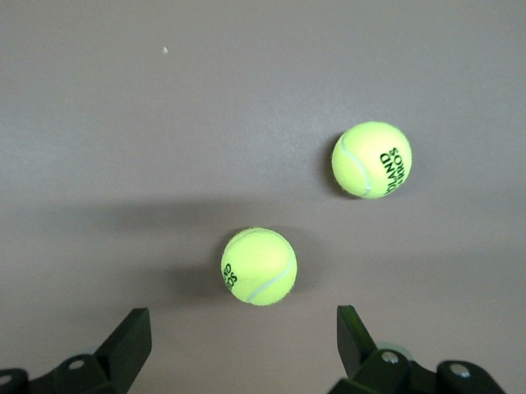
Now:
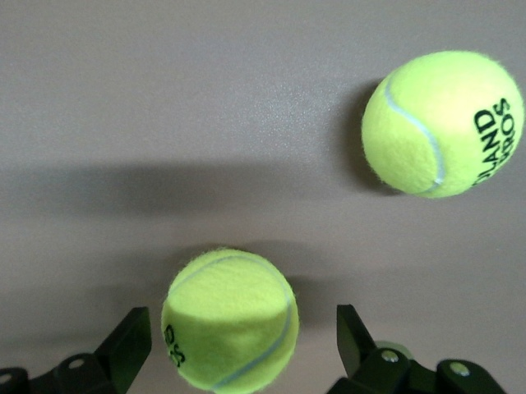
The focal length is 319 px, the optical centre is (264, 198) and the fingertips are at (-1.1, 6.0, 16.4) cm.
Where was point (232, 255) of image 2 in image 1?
[260, 229]
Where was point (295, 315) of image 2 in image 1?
[294, 261]
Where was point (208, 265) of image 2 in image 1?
[247, 233]
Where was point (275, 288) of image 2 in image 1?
[283, 245]
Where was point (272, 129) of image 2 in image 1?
[282, 160]
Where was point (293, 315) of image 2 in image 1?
[293, 260]
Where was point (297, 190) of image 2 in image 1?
[297, 196]
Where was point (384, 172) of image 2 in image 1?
[343, 184]
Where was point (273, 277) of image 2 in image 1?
[282, 241]
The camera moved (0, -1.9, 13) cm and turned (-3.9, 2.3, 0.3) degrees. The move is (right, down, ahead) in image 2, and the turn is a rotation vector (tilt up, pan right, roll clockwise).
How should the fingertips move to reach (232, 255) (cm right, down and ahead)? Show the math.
Same point in image 1: (260, 229)
Lens distortion: small
Corrected for the turn = (260, 229) rotated by (3.9, -2.3, -0.3) degrees = (247, 207)
Parallax in y = 207 - 255 = -48 px
Pixels from centre = 207 - 198 = 9 px
Depth = (focal length * move down - pixels from centre * move ahead) / parallax = (319 * (-1.9) - 9 * 13) / (-48) = (-606.1 - 117) / (-48) = -723.1 / (-48) = 15.1 cm
Right of the camera = (x - centre x) * depth / focal length = (232 - 264) * 15.1 / 319 = -1.5 cm
Down from the camera = (y - centre y) * depth / focal length = (255 - 198) * 15.1 / 319 = 2.7 cm
From the fingertips = (right, down, depth) - fingertips = (-1.5, 2.7, 15.1) - (-1.1, 6.0, 16.4) = (-0.4, -3.3, -1.3) cm
Between the fingers? no
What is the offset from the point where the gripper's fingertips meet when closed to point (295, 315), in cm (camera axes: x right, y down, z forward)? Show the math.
Same point in image 1: (294, 261)
Lens distortion: small
Corrected for the turn = (294, 261) rotated by (3.9, -2.3, -0.3) degrees = (281, 238)
Parallax in y = 238 - 315 = -77 px
Pixels from centre = 238 - 198 = 40 px
Depth = (focal length * move down - pixels from centre * move ahead) / parallax = (319 * (-1.9) - 40 * 13) / (-77) = (-606.1 - 520) / (-77) = -1126.1 / (-77) = 14.6 cm
Right of the camera = (x - centre x) * depth / focal length = (295 - 264) * 14.6 / 319 = 1.4 cm
Down from the camera = (y - centre y) * depth / focal length = (315 - 198) * 14.6 / 319 = 5.4 cm
From the fingertips = (right, down, depth) - fingertips = (1.4, 5.4, 14.6) - (-1.1, 6.0, 16.4) = (2.5, -0.6, -1.8) cm
Between the fingers? maybe
